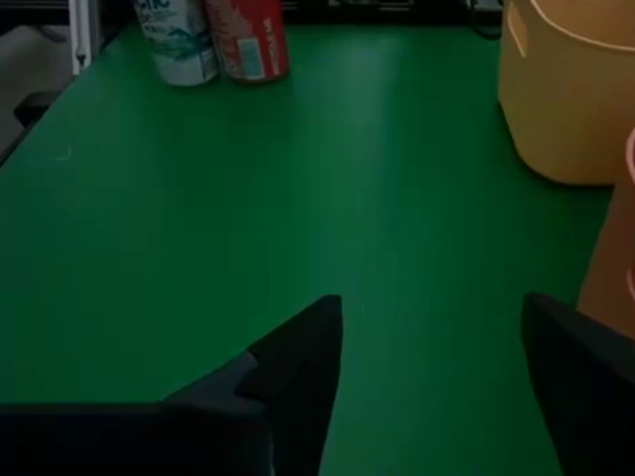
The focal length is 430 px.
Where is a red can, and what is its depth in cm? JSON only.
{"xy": [247, 20], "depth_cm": 37.2}
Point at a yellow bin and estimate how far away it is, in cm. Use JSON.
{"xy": [586, 80], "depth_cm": 26.3}
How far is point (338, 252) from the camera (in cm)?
29.1
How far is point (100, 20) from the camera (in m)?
0.461
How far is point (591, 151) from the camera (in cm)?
30.0
